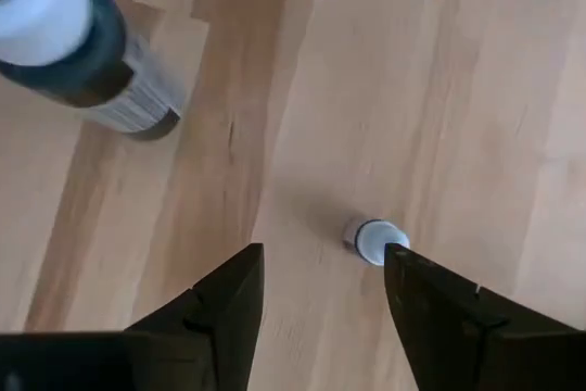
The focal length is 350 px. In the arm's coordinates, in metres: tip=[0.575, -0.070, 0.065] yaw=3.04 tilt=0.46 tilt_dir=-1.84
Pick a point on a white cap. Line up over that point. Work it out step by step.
White cap: pixel (29, 32)
Where the gripper would land: (306, 247)
Gap right in the image ≈ -0.069 m
Gap up in the image ≈ 0.049 m
Image right, in the arm's axes = (cos(yaw), sin(yaw)) = (cos(3.04), sin(3.04)) = (-0.995, 0.101)
Image up, in the arm's axes = (-sin(yaw), cos(yaw)) = (-0.101, -0.995)
Move = gap right * image right + gap up * image up = -0.069 * (-0.995, 0.101) + 0.049 * (-0.101, -0.995) = (0.064, -0.056) m
Goal = tip + move = (0.575, -0.070) + (0.064, -0.056) = (0.639, -0.126) m
Distance to move = sqrt(0.064^2 + (-0.056)^2) = 0.085 m
Lined up before moving (within 0.02 m)? 0.085 >= 0.02, so no
